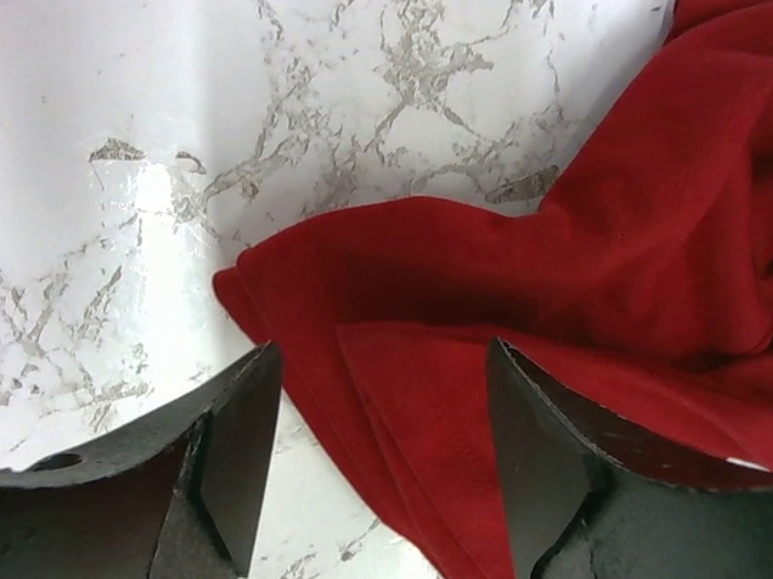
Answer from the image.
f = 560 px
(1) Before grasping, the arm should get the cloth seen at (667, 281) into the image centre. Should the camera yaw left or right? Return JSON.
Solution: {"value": "right"}
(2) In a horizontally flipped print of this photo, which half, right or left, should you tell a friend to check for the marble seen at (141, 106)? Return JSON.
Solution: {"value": "right"}
